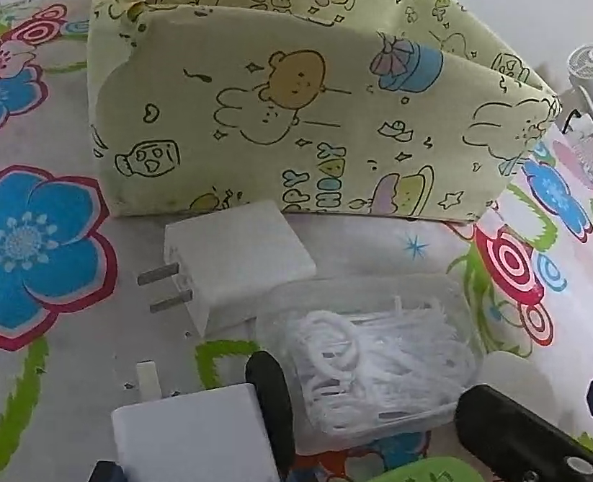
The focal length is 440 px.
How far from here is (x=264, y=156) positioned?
170mm

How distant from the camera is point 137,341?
6.00 inches

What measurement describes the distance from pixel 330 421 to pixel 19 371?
11.3 cm

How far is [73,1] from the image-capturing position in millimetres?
320

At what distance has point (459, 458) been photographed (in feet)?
0.538

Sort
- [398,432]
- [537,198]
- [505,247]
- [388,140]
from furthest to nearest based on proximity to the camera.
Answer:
[537,198] → [505,247] → [388,140] → [398,432]

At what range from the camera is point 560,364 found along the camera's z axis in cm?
21.6

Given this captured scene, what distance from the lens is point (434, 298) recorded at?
20.4 cm

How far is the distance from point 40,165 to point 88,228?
2.03 inches

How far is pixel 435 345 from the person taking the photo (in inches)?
6.63

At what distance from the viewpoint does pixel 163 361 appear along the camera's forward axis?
0.151 metres

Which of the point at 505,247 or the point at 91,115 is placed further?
the point at 505,247

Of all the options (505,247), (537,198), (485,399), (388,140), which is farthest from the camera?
(537,198)

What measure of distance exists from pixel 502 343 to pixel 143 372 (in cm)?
17.4

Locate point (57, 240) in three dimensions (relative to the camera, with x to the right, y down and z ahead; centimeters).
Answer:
(-10.0, -0.4, 17.0)

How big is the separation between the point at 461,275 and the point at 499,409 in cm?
12.8

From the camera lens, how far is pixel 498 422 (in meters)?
0.100

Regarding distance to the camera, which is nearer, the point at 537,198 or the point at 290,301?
the point at 290,301

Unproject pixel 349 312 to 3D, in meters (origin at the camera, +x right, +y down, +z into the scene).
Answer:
(0.022, 0.028, 0.177)

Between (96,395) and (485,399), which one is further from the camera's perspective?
(96,395)

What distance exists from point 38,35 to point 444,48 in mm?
280

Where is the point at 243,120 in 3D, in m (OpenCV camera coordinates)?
(-0.017, -0.043, 0.153)

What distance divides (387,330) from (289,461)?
0.065 meters
